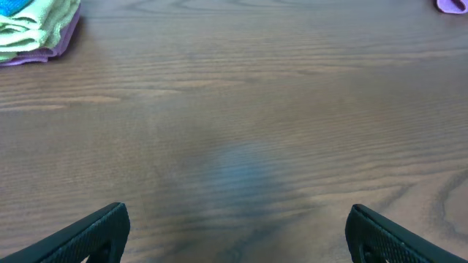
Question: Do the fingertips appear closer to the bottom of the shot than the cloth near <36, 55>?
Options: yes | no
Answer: yes

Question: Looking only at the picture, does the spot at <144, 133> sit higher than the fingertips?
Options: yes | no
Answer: yes

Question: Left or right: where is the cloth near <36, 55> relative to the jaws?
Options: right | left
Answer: left

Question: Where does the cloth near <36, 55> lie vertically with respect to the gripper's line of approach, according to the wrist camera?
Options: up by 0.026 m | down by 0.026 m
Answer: up by 0.026 m

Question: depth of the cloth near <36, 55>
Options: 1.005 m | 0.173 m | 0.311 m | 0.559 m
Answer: 0.311 m

